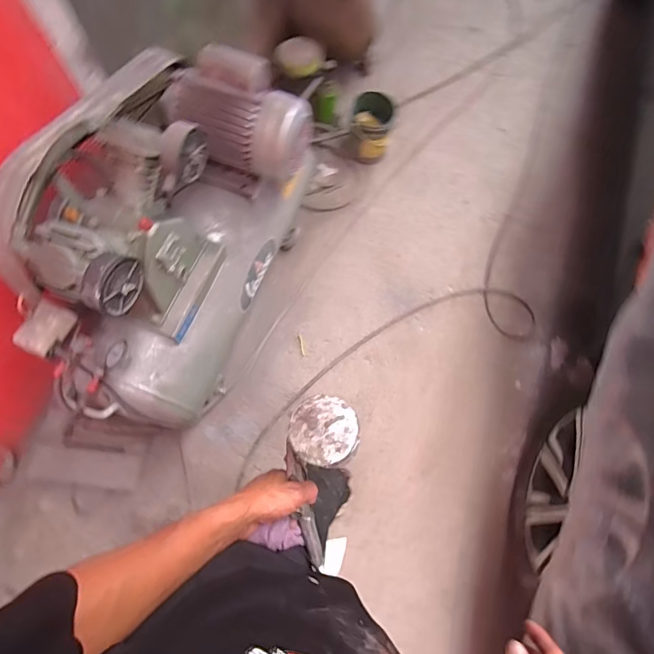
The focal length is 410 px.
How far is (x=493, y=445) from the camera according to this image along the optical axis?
4.182 feet

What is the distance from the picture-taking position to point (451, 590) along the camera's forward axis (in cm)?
106.7

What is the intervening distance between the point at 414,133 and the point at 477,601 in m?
1.60

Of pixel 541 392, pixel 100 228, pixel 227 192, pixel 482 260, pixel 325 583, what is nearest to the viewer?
pixel 325 583

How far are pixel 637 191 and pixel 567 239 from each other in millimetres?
267

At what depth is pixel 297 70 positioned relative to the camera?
148.3 cm

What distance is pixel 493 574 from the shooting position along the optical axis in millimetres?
1116

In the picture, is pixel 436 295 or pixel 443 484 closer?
pixel 443 484

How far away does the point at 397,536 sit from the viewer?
3.788 feet

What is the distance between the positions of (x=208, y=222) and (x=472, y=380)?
90.1 centimetres

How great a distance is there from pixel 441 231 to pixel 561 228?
418 mm

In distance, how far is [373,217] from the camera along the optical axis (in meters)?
1.50

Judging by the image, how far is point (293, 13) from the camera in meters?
1.39

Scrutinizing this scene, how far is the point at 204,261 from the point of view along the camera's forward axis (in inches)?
37.44

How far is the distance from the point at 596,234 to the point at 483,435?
2.495 ft

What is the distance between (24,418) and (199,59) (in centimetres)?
97.3

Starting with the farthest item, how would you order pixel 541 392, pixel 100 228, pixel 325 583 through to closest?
pixel 541 392, pixel 100 228, pixel 325 583

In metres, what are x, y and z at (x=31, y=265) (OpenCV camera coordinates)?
(-0.464, -0.097, 0.639)

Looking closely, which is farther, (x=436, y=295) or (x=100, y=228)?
(x=436, y=295)

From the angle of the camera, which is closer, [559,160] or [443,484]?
[443,484]

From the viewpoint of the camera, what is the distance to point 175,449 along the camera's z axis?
3.904 ft

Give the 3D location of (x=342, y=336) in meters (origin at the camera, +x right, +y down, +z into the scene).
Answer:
(0.051, 0.033, 1.356)

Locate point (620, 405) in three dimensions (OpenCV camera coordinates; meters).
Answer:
(0.579, 0.154, 0.803)
